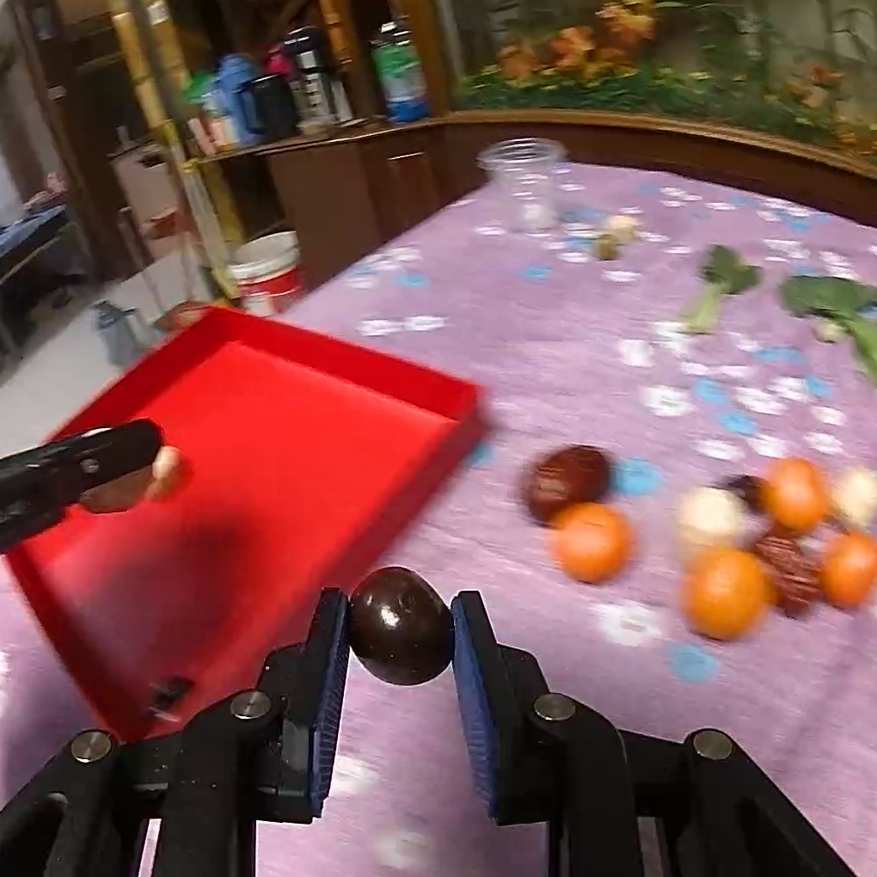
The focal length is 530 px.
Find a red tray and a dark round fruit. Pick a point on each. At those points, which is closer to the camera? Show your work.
Red tray: pixel (313, 443), depth ≈ 30.3 cm
Dark round fruit: pixel (399, 617), depth ≈ 10.9 cm
Compare the depths: 10.9 < 30.3
Closer to the camera: dark round fruit
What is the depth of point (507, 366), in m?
0.327
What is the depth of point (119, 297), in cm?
294.5
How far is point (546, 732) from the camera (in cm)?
6.9
